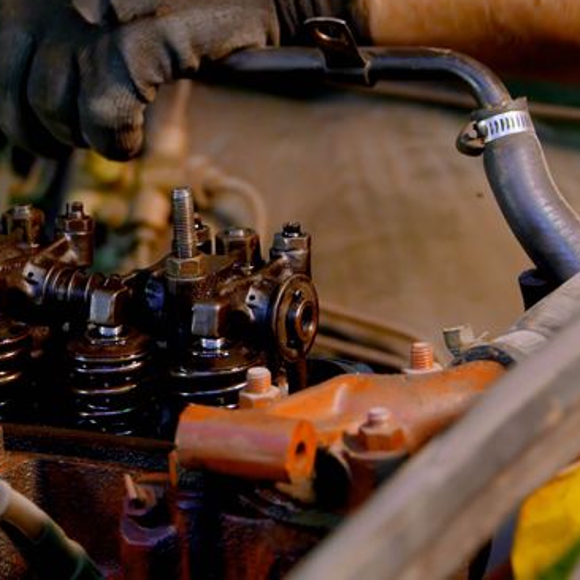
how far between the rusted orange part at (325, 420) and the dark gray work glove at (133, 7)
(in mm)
About 290 mm.
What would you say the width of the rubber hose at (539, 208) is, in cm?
About 2.3 cm.
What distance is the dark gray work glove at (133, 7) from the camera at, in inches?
About 40.3 in.
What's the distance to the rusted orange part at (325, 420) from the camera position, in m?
About 0.777 m.
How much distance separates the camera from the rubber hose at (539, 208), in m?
About 0.927 m.
